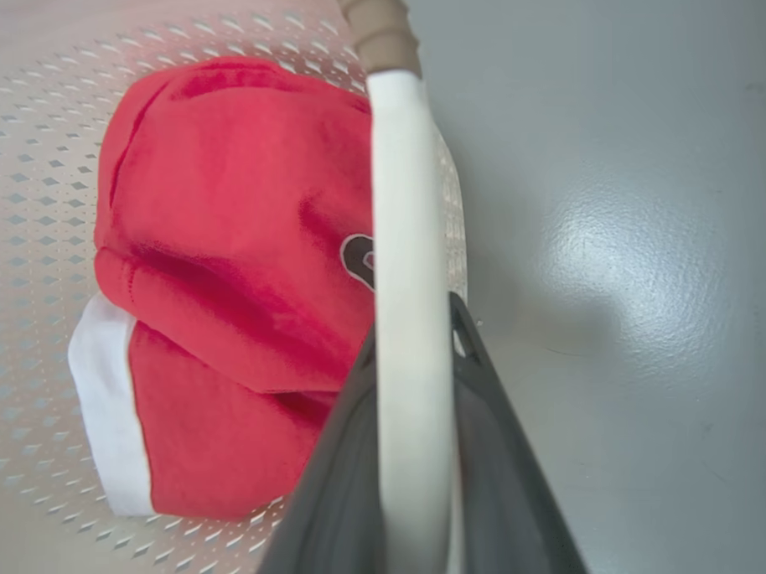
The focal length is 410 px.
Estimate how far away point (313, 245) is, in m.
0.136
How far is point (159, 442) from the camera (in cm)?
16.8
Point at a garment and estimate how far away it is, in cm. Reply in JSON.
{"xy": [224, 325], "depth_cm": 14.9}
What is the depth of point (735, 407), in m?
0.176
